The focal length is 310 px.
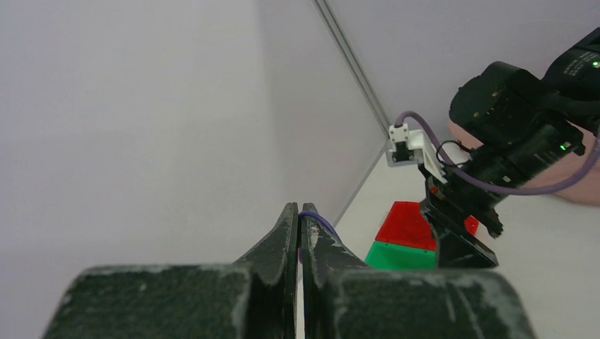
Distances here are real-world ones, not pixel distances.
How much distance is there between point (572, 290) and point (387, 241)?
0.311 meters

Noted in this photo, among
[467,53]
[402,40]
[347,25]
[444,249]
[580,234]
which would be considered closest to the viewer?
[444,249]

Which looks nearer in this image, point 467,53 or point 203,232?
point 203,232

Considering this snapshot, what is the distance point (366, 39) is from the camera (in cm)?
91.1

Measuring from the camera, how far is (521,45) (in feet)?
2.275

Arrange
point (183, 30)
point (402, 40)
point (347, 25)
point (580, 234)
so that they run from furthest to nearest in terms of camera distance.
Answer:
point (347, 25) > point (402, 40) > point (183, 30) > point (580, 234)

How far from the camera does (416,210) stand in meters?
0.706

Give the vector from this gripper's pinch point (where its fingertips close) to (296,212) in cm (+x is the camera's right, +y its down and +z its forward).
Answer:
(-0.2, -0.1, -2.1)

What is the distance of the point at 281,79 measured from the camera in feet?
2.712

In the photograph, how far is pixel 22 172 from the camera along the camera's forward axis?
1.641 ft

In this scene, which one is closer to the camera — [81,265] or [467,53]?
[81,265]

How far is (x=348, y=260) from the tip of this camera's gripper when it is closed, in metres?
0.071

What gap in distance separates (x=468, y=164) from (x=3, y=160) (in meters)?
0.682

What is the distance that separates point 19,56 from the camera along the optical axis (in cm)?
49.7

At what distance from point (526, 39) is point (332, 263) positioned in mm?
841

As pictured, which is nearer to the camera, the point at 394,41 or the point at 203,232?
the point at 203,232

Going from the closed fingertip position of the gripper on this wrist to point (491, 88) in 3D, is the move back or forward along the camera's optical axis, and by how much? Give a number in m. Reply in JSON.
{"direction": "forward", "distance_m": 0.126}

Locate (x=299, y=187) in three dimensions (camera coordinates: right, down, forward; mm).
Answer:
(-15, 48, 871)

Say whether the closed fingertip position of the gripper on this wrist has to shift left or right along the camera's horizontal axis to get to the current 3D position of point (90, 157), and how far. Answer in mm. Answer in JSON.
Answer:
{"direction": "left", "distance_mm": 393}

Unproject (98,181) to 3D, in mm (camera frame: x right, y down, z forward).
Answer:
(-386, 21, 568)

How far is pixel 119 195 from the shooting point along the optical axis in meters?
0.589

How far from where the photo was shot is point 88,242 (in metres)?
0.557

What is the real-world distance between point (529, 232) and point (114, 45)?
882 millimetres

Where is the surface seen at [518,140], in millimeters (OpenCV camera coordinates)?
(202, -28, 285)

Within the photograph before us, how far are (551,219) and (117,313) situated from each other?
75.0 centimetres

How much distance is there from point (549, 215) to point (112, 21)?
925 millimetres

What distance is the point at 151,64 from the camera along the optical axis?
0.621 metres
